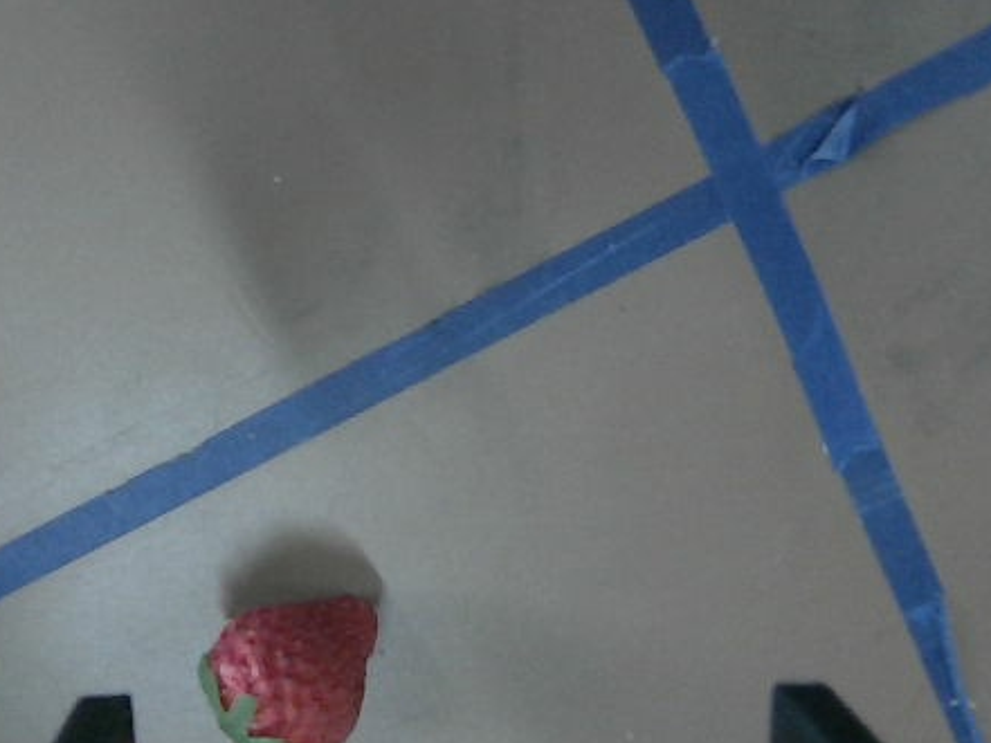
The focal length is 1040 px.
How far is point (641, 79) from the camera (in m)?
0.189
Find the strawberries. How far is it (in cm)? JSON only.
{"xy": [291, 679], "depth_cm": 19.2}
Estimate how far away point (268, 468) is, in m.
0.209
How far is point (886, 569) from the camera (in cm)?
21.9
